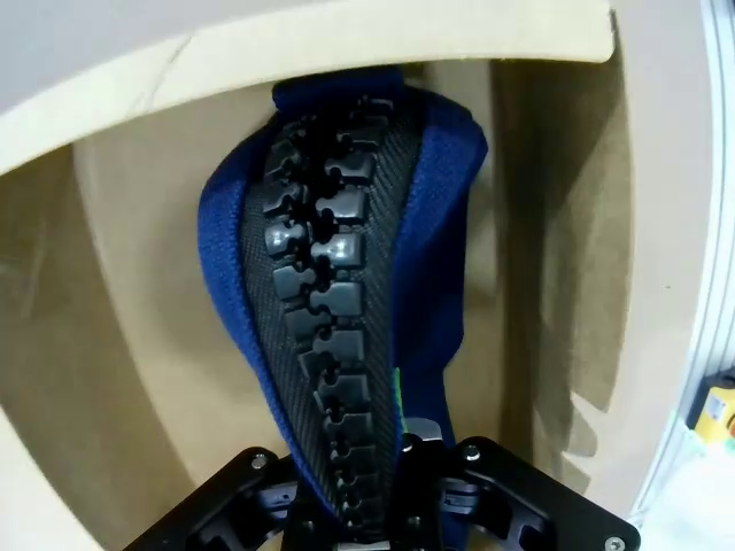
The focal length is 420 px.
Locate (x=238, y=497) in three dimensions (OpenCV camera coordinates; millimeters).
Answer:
(-32, 54, 92)

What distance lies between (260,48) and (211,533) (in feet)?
0.346

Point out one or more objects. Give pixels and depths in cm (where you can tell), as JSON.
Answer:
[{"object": "dark navy pouch", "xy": [436, 229]}, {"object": "box walls", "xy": [103, 343], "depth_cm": 15.9}]

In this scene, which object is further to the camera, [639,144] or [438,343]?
[639,144]

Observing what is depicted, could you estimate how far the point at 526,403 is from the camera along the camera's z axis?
0.166 m

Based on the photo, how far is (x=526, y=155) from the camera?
0.134m

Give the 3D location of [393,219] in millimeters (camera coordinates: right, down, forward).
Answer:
(5, -11, 73)

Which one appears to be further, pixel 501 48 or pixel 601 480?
pixel 601 480

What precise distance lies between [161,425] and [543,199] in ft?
0.683

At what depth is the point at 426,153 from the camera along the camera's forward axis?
0.079m

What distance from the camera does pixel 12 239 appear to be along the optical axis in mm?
107

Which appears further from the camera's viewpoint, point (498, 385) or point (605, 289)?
point (498, 385)

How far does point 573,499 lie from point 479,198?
11.8cm

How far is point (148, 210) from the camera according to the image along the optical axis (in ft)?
0.521

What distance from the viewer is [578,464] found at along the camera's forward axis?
0.122 meters

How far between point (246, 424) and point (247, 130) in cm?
14.2

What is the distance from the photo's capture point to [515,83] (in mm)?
130

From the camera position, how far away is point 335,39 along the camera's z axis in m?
0.064
